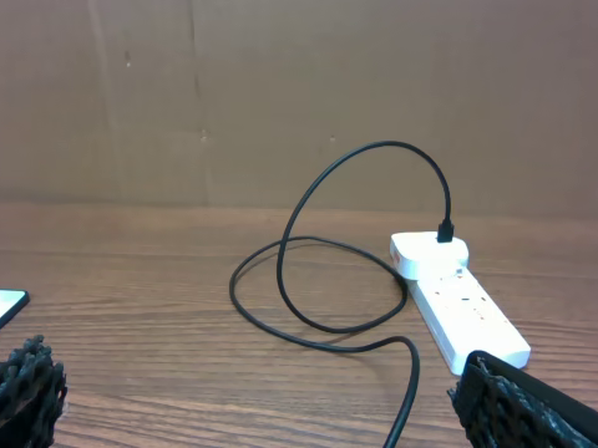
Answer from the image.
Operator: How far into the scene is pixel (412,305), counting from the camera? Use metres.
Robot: 0.415 m
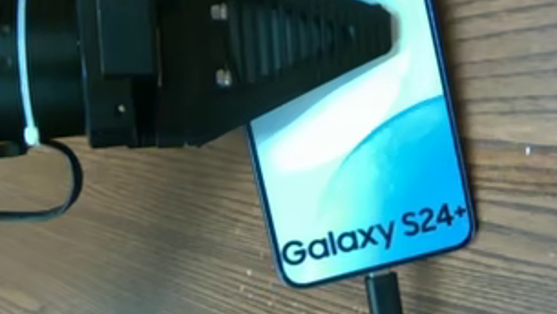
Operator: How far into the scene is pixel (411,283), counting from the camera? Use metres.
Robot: 0.250 m
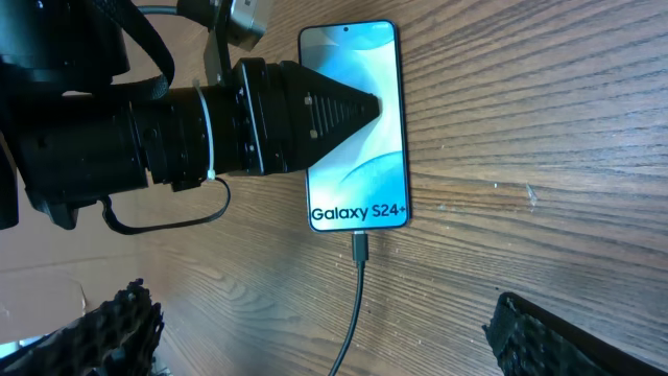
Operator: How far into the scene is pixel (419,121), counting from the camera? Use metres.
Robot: 0.249 m
